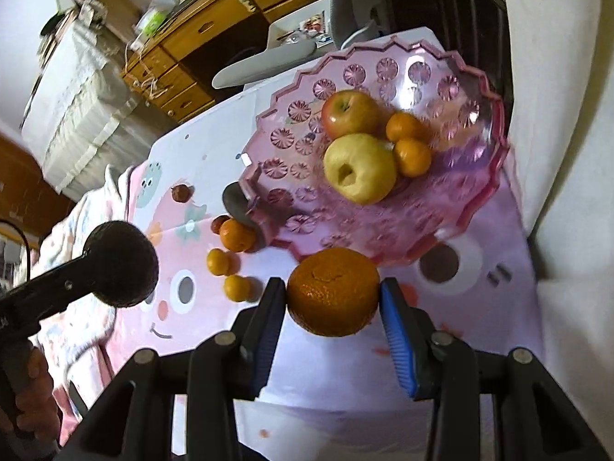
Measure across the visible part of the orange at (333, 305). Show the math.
True size ≈ 4.0 cm
Edge pixels: (333, 248), (333, 337)
Apparent size = 337 - 248 = 89 px
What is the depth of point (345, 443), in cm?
21.4
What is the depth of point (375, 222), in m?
0.267
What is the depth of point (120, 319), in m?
0.614
